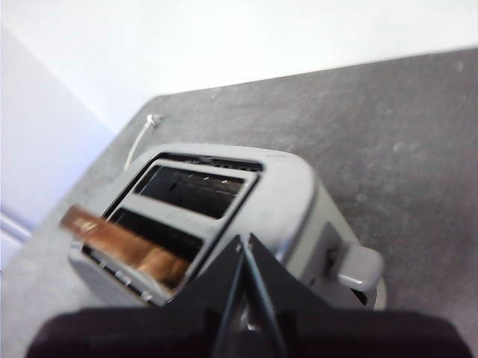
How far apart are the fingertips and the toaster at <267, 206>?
About 3.8 inches

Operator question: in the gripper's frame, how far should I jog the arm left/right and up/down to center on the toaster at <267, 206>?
Right 0.5 inches / down 0.9 inches

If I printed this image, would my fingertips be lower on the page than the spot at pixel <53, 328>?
No

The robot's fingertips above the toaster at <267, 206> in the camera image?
No

